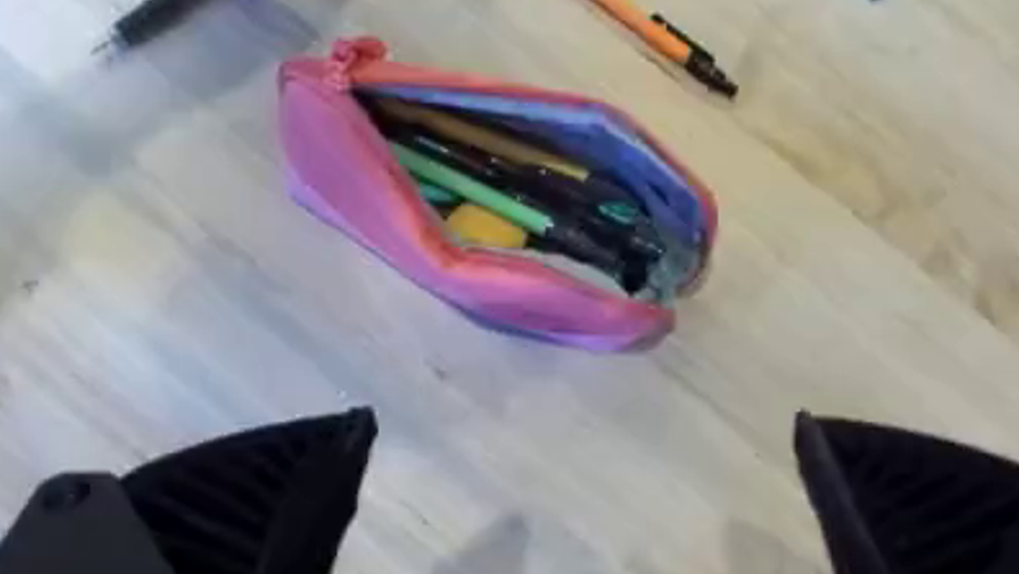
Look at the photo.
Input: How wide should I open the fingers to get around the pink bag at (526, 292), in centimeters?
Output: 10.4
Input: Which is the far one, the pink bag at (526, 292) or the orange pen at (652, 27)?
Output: orange pen
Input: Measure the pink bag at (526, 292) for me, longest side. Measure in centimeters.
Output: 21.6
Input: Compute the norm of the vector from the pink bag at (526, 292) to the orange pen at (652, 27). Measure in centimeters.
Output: 19.6
